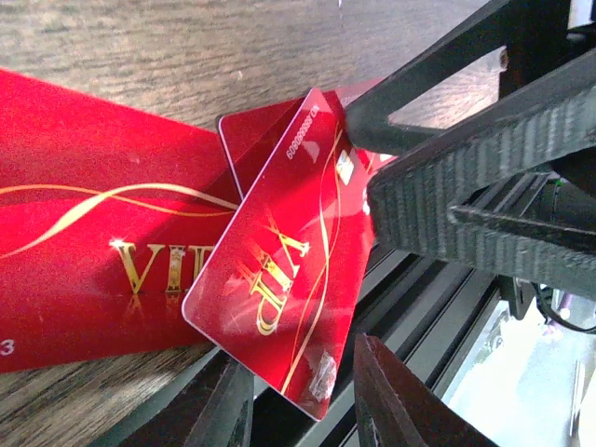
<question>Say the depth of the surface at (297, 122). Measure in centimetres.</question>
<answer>Around 11.3 centimetres.</answer>
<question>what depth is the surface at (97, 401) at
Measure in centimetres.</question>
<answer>Around 7.5 centimetres.</answer>
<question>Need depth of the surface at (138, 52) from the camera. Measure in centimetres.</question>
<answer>Around 8.0 centimetres.</answer>
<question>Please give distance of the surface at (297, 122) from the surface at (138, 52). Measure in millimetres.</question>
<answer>Around 48 millimetres.</answer>
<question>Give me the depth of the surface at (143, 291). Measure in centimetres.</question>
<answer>Around 8.1 centimetres.</answer>
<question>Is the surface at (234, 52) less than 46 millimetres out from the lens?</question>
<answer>No.</answer>
